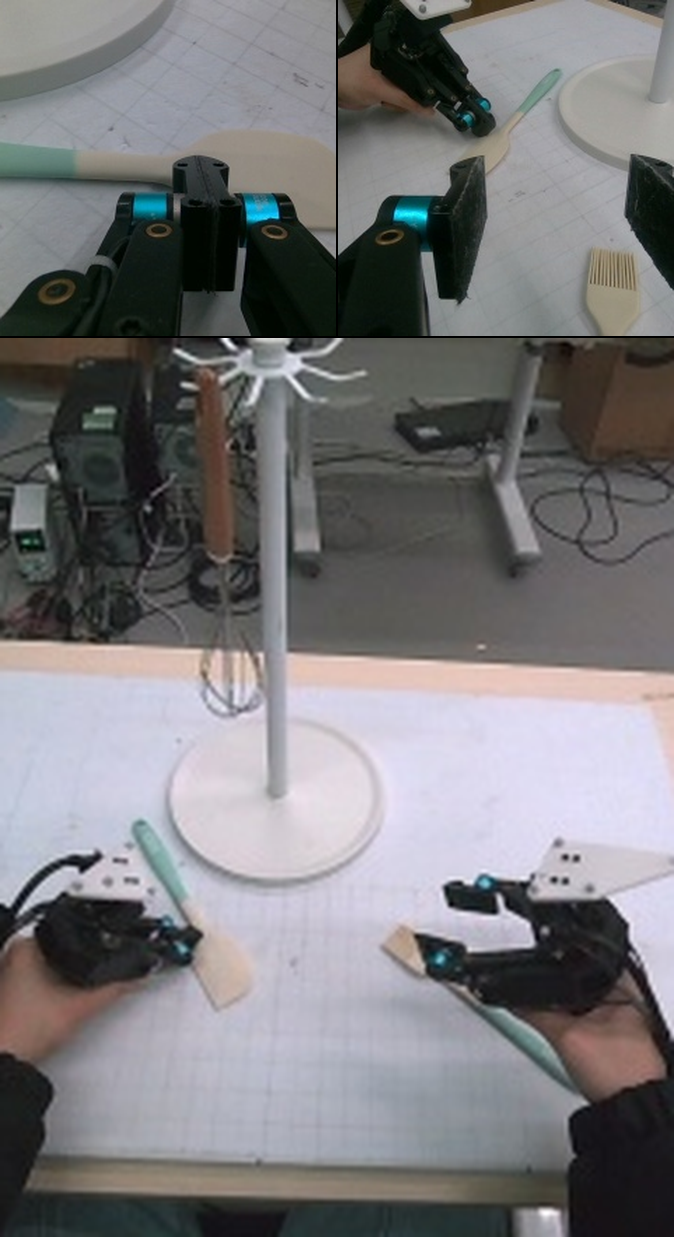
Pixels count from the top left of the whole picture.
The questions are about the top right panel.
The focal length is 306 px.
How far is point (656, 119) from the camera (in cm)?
29.3
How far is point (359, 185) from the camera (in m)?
0.286
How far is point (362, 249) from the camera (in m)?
0.060
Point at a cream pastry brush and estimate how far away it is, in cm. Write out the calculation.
Pixel: (613, 289)
Edges: (586, 291), (638, 291)
Apparent size = 638 - 586 = 52 px
Real size ≈ 3.1 cm
Depth = focal length * real size / apparent size = 306 * 3.1 / 52 = 18.2 cm
